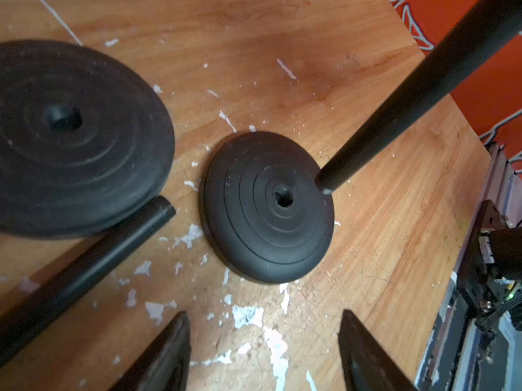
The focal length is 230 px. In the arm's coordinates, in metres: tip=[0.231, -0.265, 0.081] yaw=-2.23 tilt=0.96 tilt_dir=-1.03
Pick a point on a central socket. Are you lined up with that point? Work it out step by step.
Central socket: pixel (283, 197)
Spot straight below the gripper: (218, 312)
Offset right in the picture ≈ 0.044 m
Offset up in the picture ≈ 0.077 m
Picture right, in the arm's axes = (cos(yaw), sin(yaw)) = (cos(-2.23), sin(-2.23)) = (-0.612, -0.790)
Picture up, in the arm's axes = (-sin(yaw), cos(yaw)) = (0.790, -0.612)
Move = offset right × picture right + offset up × picture up = 0.044 × (-0.612, -0.790) + 0.077 × (0.790, -0.612) = (0.034, -0.082) m
New position = tip + move = (0.231, -0.265) + (0.034, -0.082) = (0.265, -0.347) m
Distance to move = √(0.034² + (-0.082)²) = 0.089 m
Lined up (within 0.02 m)? 0.089 ≥ 0.02, so no
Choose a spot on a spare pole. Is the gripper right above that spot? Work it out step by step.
Spare pole: pixel (73, 273)
Spot straight below the gripper: (218, 312)
Offset right in the picture ≈ -0.077 m
Offset up in the picture ≈ 0.018 m
Picture right, in the arm's axes = (cos(yaw), sin(yaw)) = (cos(-2.23), sin(-2.23)) = (-0.612, -0.790)
Picture up, in the arm's axes = (-sin(yaw), cos(yaw)) = (0.790, -0.612)
Move = offset right × picture right + offset up × picture up = -0.077 × (-0.612, -0.790) + 0.018 × (0.790, -0.612) = (0.061, 0.050) m
New position = tip + move = (0.231, -0.265) + (0.061, 0.050) = (0.292, -0.215) m
Distance to move = √(0.061² + 0.050²) = 0.079 m
Lined up (within 0.02 m)? 0.079 ≥ 0.02, so no
